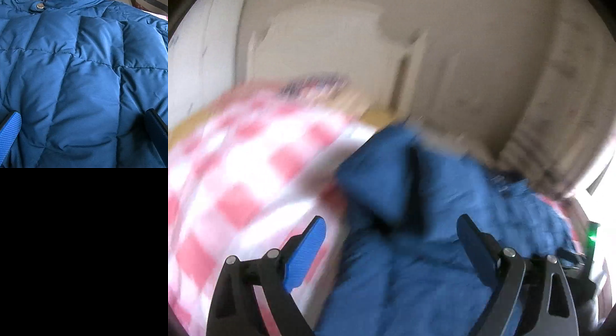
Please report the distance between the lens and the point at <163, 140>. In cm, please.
8 centimetres
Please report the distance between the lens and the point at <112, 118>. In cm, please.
11 centimetres
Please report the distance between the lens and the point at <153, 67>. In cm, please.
12 centimetres
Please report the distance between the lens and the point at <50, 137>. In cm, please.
10 centimetres
